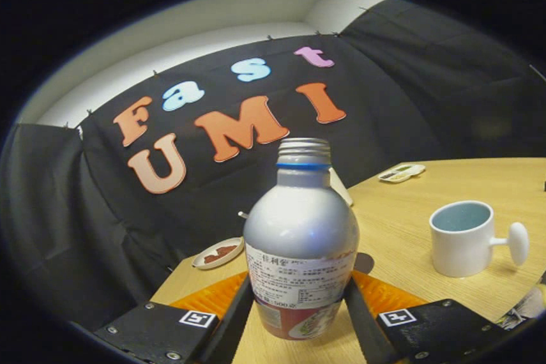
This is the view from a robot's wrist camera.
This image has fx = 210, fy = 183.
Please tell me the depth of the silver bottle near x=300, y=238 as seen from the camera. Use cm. approximately 8.9 centimetres
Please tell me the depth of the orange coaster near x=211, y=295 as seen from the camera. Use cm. approximately 10.1 centimetres
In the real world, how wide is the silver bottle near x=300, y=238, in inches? approximately 2.2 inches
